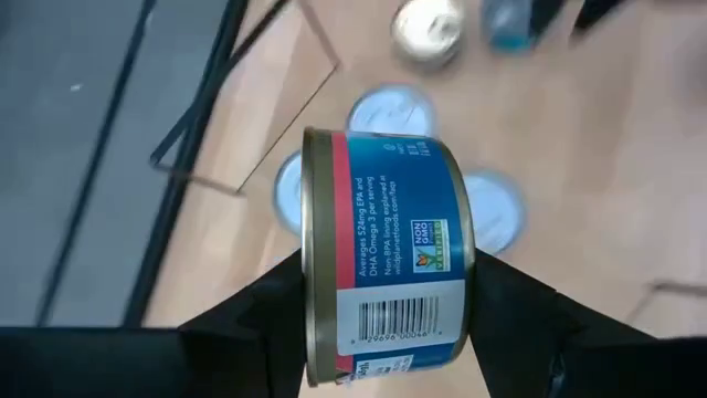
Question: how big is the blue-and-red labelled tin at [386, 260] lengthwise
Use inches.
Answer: around 2.6 in

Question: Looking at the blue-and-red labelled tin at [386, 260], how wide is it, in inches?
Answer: around 1.7 in

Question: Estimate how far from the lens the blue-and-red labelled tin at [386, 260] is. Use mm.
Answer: around 85 mm

